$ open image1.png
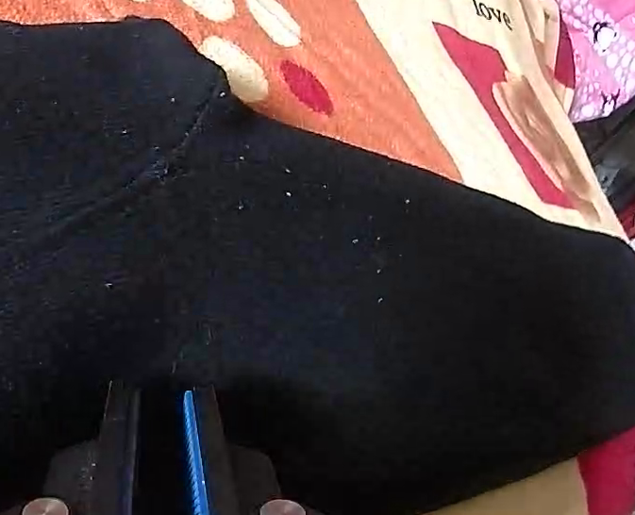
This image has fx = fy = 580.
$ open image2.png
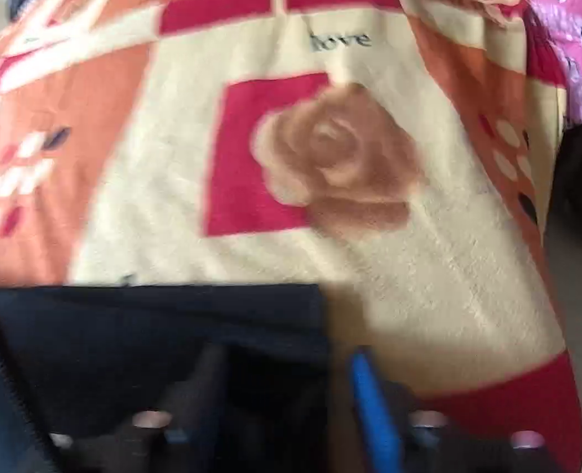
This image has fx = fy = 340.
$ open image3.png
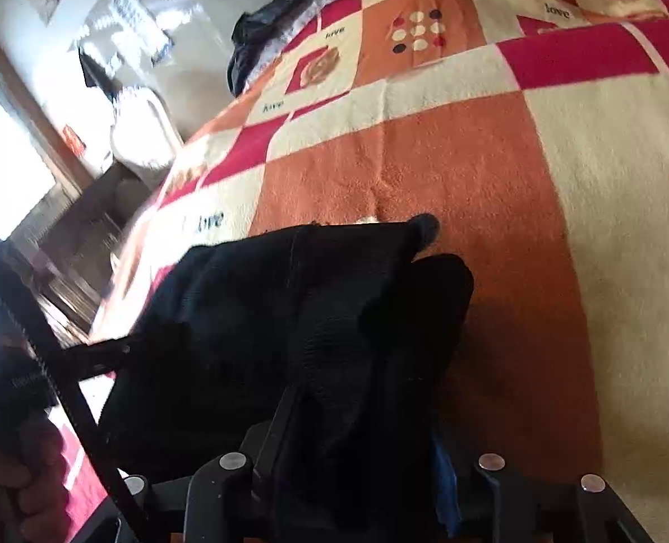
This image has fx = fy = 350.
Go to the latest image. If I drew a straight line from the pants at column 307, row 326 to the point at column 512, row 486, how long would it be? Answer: About 8.1 cm
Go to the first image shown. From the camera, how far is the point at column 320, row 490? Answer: About 14.1 cm
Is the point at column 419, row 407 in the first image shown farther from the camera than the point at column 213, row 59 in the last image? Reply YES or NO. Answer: NO
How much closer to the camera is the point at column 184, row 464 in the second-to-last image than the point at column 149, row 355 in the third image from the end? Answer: 6.6 cm
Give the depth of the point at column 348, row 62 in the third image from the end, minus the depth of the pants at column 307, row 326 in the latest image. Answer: 17.7 cm
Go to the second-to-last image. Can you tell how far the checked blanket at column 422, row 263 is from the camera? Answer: About 14.7 cm
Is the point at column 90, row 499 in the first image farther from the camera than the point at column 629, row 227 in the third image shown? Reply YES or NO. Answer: NO
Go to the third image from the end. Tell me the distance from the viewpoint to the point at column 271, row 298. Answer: About 14.8 cm
